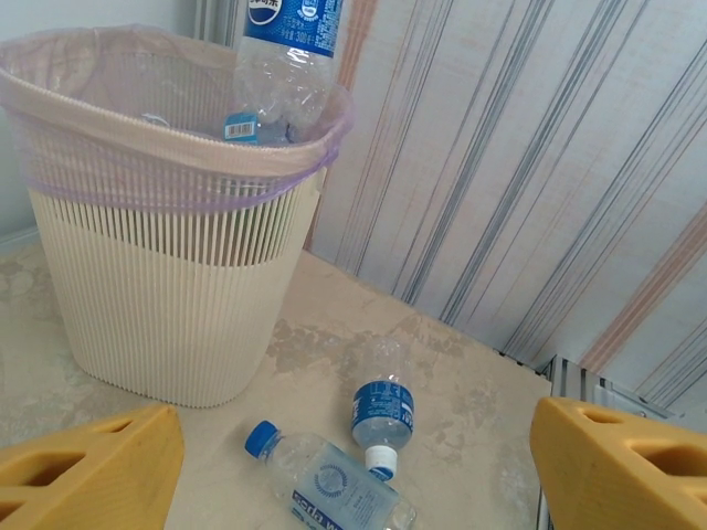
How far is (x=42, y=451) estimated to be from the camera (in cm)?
7.1

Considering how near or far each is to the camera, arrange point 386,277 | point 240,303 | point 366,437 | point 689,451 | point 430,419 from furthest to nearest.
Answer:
point 386,277 > point 430,419 > point 366,437 > point 240,303 > point 689,451

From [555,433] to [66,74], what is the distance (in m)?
0.45

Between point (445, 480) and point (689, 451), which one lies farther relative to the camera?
point (445, 480)

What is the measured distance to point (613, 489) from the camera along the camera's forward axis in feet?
0.22

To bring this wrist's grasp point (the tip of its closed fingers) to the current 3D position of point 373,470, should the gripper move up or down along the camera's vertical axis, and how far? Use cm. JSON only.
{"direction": "down", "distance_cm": 16.3}

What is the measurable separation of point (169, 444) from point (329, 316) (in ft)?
1.75

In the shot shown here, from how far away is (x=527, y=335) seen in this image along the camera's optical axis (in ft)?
2.28

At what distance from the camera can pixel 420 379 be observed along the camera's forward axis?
22.34 inches

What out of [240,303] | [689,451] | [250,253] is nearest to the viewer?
[689,451]

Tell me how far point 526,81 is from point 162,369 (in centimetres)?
55.1

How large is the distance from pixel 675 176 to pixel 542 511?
426mm

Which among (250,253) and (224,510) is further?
(224,510)

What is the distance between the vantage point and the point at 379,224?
28.94 inches

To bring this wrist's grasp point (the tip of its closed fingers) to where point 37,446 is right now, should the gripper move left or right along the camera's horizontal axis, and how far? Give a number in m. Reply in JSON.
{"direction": "left", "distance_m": 0.054}

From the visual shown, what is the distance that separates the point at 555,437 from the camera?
0.276ft

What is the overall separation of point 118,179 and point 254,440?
0.839ft

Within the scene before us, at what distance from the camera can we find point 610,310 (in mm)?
622

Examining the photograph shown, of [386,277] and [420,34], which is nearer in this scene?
[420,34]

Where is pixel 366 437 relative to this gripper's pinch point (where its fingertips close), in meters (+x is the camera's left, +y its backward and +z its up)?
(-0.016, -0.340, -0.143)

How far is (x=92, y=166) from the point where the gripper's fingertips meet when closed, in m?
0.27

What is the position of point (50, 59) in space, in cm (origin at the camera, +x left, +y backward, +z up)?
(24.6, -35.0, 16.7)

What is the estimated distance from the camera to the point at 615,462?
0.07 metres

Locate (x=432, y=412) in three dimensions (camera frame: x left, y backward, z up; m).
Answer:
(-0.102, -0.527, -0.184)

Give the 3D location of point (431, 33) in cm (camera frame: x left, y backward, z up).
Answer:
(-11.2, -58.2, 31.1)

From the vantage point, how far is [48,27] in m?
0.56

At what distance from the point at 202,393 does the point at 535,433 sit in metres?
0.40
